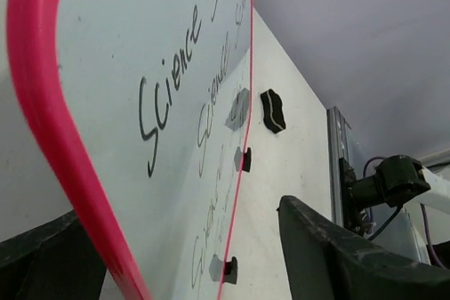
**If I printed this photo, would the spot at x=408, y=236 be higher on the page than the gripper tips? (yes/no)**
No

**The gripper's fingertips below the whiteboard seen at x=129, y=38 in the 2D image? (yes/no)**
Yes

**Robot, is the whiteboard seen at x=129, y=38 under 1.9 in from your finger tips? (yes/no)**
No

